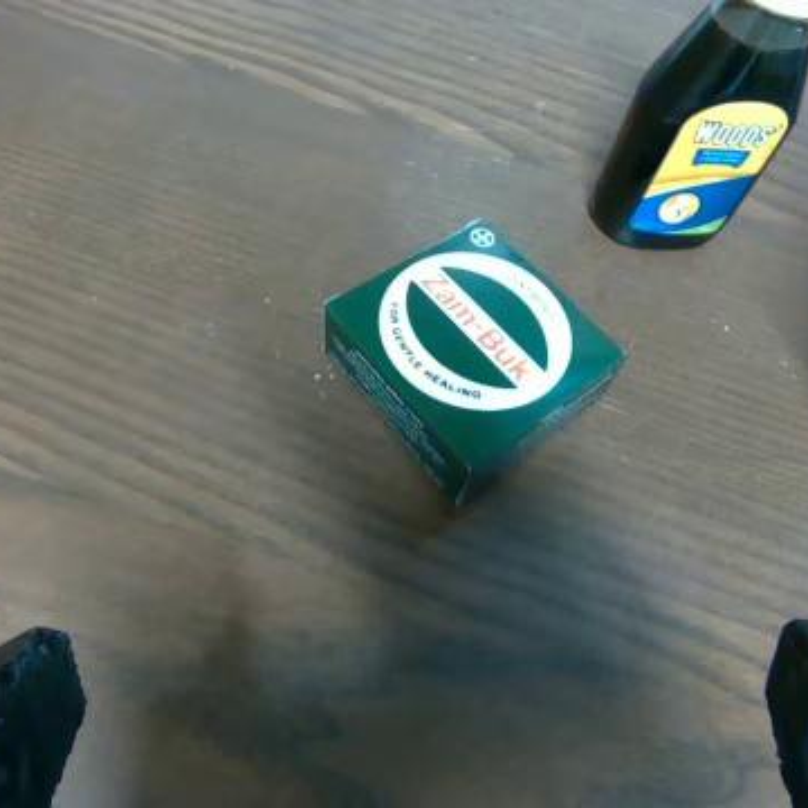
[INFO] the green Zam-Buk box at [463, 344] lateral offset from jaws: 16 mm to the right
[INFO] planar TCP move to the bottle: 94 mm to the right and 56 mm up
[INFO] jaw tips to the bottle forward along the gripper's axis: 167 mm
